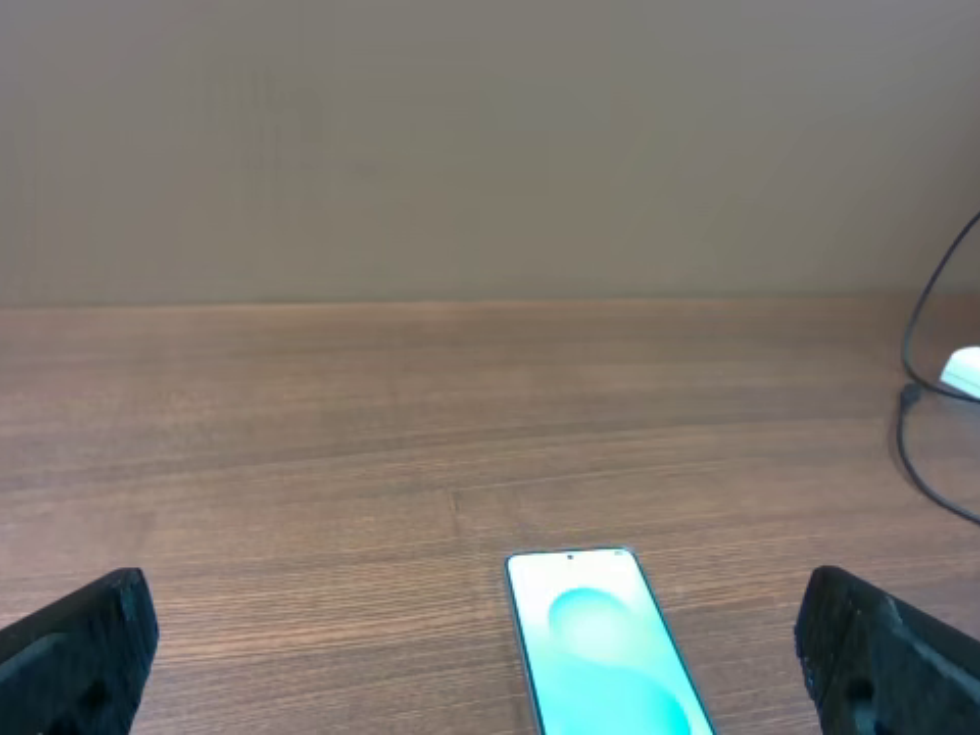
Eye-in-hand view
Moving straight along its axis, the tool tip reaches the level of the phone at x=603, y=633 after 14.6 cm.
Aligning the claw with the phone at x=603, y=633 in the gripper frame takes 5.6 cm to the right and 16.8 cm down.
